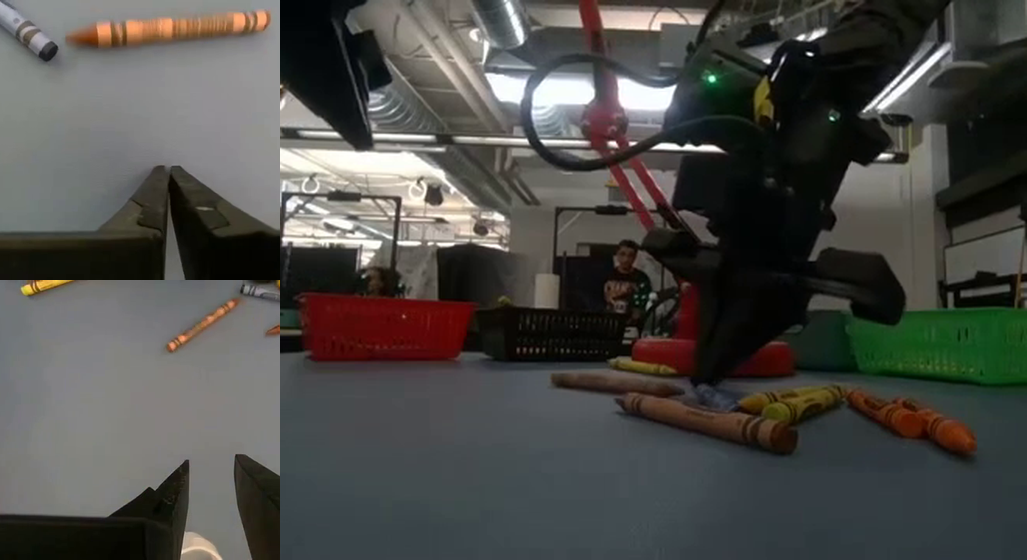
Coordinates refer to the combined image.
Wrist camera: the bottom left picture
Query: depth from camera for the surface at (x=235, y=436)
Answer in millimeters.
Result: About 225 mm from the camera.
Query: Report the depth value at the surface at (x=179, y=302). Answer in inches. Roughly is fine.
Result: Around 10 in.
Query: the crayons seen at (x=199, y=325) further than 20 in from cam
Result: no
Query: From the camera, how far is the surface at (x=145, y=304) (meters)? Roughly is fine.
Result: 0.26 m or so.
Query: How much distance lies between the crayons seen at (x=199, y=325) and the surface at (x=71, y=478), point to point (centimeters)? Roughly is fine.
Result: Best guess: 19 cm.
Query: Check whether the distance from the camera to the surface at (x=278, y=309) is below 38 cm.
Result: yes
